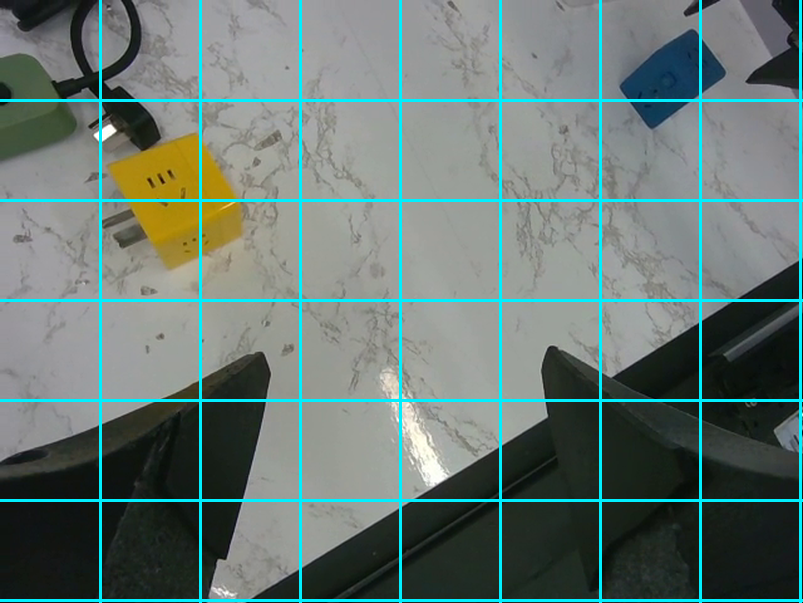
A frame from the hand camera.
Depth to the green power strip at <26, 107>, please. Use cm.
30.8
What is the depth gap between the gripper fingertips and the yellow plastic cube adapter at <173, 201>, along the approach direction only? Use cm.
15.9
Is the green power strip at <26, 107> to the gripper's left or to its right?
left
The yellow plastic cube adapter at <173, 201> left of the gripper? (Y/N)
Y
